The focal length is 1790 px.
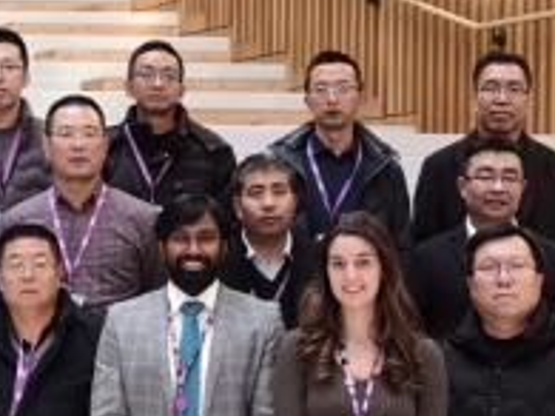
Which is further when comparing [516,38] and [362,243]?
[516,38]

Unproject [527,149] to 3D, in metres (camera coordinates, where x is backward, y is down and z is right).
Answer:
(-4.98, -0.16, 0.68)

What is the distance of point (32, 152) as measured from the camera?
193 inches

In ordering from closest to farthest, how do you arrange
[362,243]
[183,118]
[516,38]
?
[362,243] < [183,118] < [516,38]

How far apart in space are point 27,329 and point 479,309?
0.98m

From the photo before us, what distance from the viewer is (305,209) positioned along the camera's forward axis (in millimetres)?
4868

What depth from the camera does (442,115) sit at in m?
9.88

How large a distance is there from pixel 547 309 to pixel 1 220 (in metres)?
1.46

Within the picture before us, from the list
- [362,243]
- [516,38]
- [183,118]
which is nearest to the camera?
[362,243]

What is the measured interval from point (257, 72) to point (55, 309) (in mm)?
6551

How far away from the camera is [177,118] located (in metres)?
5.06

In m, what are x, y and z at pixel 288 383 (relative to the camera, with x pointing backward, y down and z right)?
(-3.73, 0.36, 0.02)

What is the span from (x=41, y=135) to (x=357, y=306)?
59.0 inches

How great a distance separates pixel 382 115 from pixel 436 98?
15.6 inches

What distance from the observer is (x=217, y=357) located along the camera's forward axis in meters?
3.82

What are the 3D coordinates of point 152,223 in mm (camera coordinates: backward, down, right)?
(-4424, 39, -310)

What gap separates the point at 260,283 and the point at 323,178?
71 cm

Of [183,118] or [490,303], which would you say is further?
[183,118]

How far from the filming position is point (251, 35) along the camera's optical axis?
10911 millimetres

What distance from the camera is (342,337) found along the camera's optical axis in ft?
12.5

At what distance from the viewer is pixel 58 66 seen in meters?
9.74

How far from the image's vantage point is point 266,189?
4210mm
